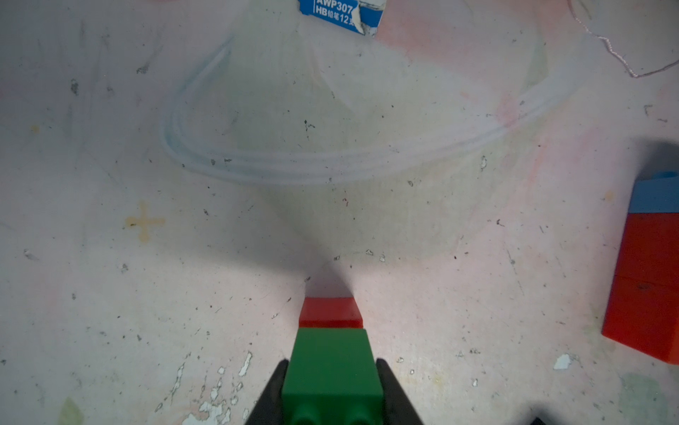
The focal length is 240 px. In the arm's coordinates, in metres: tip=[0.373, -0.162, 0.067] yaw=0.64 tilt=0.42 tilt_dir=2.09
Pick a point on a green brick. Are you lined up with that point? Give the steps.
Green brick: at (330, 360)
Spot straight below the gripper: (332, 362)
Error right in the image: about -0.001 m
Error up in the image: about 0.008 m
Image right, in the arm's axes = (cos(yaw), sin(yaw)) = (cos(0.64), sin(0.64)) = (0.802, 0.597)
Image up, in the arm's axes = (-sin(yaw), cos(yaw)) = (-0.597, 0.802)
Move = error right * image right + error up * image up = -0.001 * (0.802, 0.597) + 0.008 * (-0.597, 0.802) = (-0.006, 0.006) m
Target = tip + move = (0.373, -0.162) + (-0.006, 0.006) = (0.367, -0.156) m
Distance to move = sqrt((-0.006)^2 + 0.006^2) = 0.008 m
Lined up (within 0.02 m)? 0.008 < 0.02, so yes
